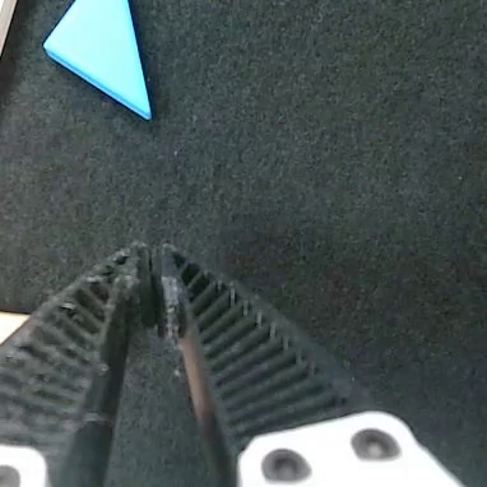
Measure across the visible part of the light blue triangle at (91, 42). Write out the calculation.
Actual size ≈ 2.4 cm
Opposite edges: (46, 52), (136, 33)
Apparent size = √((136 − 46)² + (52 − 33)²) = 92 px
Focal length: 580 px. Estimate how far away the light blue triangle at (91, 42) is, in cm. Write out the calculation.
Depth = focal length × actual size / apparent size = 580 × 2.4 / 92 = 15.1 cm
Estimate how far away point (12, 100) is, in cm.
16.0
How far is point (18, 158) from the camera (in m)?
0.16
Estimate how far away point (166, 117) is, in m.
0.16
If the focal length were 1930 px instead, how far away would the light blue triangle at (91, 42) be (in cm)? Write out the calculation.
Depth = focal length × actual size / apparent size = 1930 × 2.4 / 92 = 50.3 cm
